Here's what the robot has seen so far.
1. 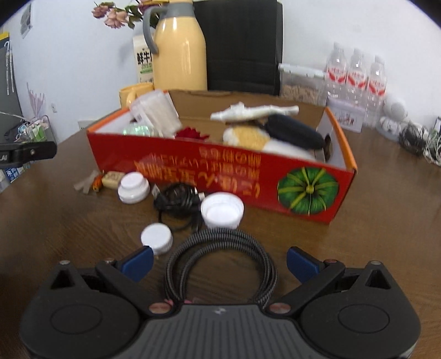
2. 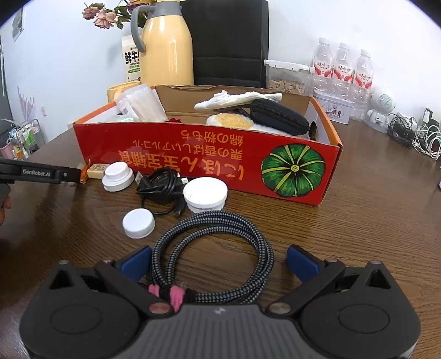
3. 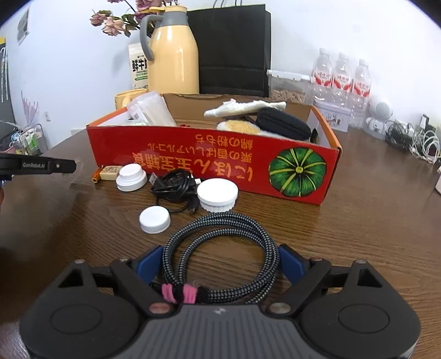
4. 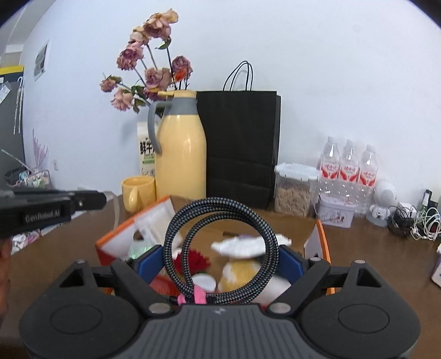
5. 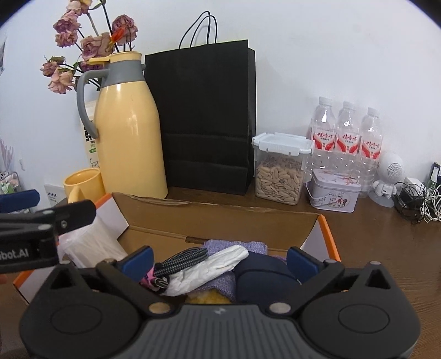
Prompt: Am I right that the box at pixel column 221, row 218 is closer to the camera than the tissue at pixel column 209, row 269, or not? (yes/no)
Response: No.

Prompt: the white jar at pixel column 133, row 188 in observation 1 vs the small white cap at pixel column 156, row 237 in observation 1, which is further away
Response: The white jar.

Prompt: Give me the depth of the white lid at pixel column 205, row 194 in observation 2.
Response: 18.9 cm.

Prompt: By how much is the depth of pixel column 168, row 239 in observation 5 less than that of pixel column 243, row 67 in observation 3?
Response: 16.3 cm.

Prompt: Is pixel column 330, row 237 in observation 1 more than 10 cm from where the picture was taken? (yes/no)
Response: Yes.

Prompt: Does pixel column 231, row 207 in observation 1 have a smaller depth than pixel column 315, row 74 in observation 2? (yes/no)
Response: Yes.

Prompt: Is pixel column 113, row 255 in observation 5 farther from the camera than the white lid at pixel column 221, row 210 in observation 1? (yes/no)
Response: Yes.

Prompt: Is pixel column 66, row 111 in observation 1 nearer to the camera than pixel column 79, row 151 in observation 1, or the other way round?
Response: Pixel column 79, row 151 in observation 1.

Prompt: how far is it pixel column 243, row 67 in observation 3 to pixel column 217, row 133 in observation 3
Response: 41.9 cm.

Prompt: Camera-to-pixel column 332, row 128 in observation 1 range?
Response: 25.1 cm.

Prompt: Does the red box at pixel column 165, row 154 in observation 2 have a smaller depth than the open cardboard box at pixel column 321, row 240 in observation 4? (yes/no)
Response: Yes.

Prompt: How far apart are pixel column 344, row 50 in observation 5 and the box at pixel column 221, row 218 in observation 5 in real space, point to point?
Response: 48.6 cm.

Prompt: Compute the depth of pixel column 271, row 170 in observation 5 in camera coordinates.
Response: 39.7 cm.

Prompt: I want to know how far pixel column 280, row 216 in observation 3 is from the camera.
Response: 20.2 cm.

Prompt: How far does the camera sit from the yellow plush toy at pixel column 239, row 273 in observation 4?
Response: 25.0 cm.

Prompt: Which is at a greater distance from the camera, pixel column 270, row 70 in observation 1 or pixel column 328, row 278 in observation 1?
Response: Pixel column 270, row 70 in observation 1.

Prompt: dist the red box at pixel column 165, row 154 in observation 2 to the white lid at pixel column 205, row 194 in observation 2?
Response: 6.5 cm.

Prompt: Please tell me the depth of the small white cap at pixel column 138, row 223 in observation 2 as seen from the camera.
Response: 17.0 cm.

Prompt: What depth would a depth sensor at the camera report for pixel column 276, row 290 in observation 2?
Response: 12.7 cm.

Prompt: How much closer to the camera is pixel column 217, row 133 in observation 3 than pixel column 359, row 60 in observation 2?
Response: 18.9 cm.

